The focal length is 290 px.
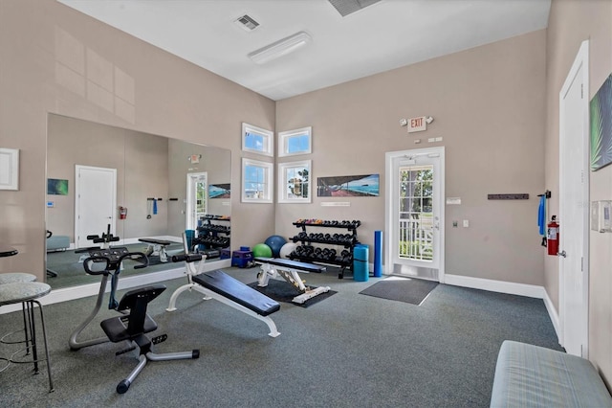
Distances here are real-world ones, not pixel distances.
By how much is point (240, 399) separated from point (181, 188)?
4321 mm

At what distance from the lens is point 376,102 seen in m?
5.86

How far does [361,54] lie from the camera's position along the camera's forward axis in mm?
5129

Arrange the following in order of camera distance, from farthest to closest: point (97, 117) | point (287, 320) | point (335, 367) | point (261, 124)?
point (261, 124)
point (97, 117)
point (287, 320)
point (335, 367)

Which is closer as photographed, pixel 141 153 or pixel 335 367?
pixel 335 367

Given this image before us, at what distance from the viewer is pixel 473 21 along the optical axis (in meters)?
4.21

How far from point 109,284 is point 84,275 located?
1.23 feet

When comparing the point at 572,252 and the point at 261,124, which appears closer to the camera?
the point at 572,252

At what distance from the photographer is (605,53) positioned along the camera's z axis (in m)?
1.63

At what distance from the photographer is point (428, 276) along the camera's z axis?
529cm

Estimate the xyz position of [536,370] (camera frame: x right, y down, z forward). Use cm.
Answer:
(122, 87, 153)

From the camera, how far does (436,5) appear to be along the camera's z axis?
12.7 feet

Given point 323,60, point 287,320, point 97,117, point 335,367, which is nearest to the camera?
point 335,367

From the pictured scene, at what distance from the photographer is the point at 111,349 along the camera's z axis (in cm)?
272

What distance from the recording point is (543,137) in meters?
4.27

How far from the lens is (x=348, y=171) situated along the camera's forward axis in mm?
6188

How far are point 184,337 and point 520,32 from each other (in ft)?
20.2

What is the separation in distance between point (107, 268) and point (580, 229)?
396cm

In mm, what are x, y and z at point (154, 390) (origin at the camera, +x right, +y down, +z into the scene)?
(-1107, 1358, 2127)

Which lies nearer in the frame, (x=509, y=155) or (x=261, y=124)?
(x=509, y=155)

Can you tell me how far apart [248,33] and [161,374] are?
459 cm

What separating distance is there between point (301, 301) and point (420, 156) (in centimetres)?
342

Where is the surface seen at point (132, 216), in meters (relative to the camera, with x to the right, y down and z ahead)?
(-2.90, 0.22, 4.86)
